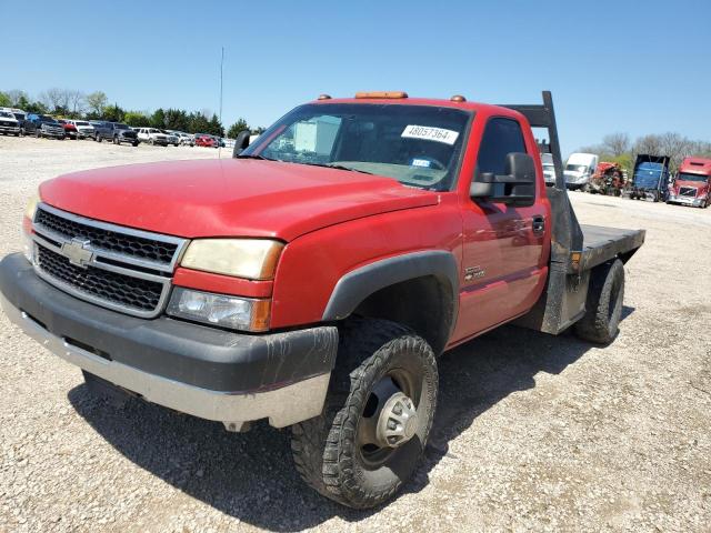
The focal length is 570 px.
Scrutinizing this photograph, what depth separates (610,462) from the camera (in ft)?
10.9

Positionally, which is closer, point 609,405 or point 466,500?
point 466,500

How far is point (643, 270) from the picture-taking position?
10.0 metres

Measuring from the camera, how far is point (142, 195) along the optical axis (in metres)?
2.34

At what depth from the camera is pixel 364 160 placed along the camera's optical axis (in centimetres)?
345

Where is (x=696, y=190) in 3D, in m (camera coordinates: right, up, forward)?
(20.27, 4.53, 33.78)

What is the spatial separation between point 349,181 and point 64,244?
1.33 metres

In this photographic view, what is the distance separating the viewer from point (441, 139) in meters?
3.34

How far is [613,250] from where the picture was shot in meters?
5.24

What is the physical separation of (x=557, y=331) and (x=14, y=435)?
11.8 feet

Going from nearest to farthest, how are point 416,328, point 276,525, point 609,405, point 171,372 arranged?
point 171,372 → point 276,525 → point 416,328 → point 609,405

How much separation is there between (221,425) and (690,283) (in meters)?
8.36

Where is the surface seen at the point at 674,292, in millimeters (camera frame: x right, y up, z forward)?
(4636, -379, 8234)

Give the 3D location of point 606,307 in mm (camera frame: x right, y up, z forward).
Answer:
(2325, -376, 5266)

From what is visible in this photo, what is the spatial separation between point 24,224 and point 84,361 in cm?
113

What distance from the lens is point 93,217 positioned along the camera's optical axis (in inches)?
94.3

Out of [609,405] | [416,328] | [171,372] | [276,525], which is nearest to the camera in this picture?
[171,372]

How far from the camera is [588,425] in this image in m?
3.78

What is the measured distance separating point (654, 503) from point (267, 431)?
212 centimetres

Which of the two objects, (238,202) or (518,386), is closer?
(238,202)

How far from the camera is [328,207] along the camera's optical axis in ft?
7.72

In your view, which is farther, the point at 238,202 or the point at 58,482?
the point at 58,482

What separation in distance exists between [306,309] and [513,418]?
2.23 meters
